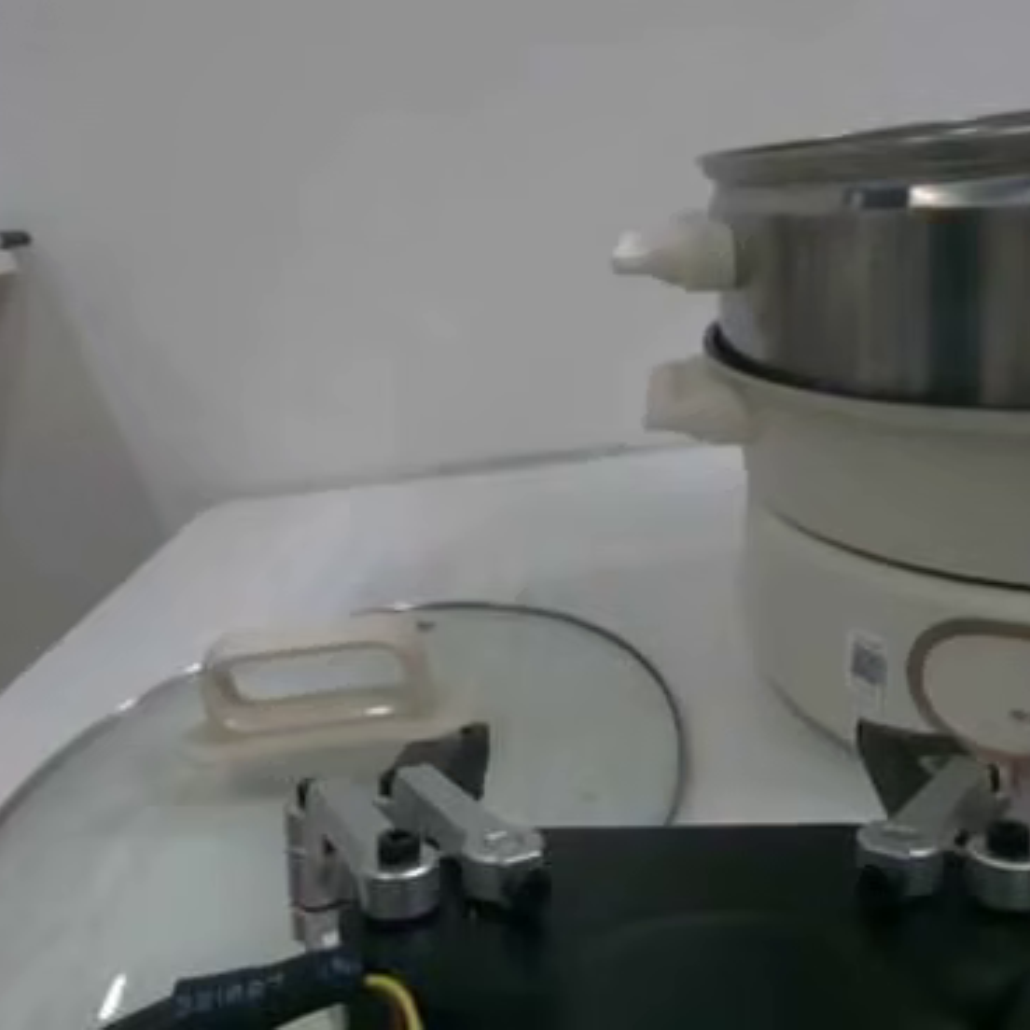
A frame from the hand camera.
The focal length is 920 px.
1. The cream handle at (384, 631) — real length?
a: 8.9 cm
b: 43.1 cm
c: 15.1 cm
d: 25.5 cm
a: 8.9 cm
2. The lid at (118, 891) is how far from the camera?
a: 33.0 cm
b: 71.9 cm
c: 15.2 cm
a: 33.0 cm
